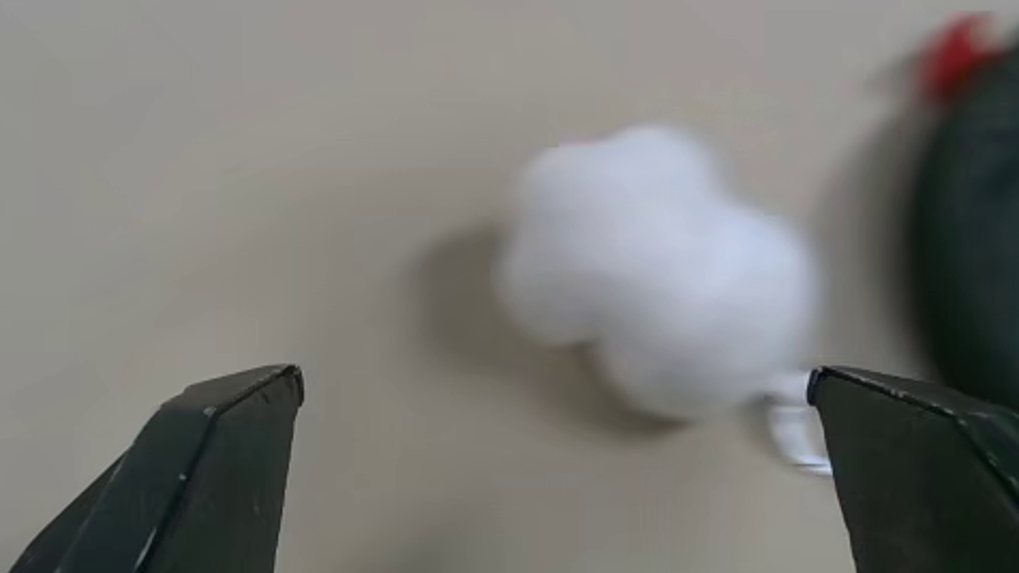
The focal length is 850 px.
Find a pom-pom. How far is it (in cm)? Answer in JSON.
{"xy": [658, 270], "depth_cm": 15.4}
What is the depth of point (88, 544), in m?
0.063
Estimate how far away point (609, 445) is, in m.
0.157
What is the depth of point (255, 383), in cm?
8.9
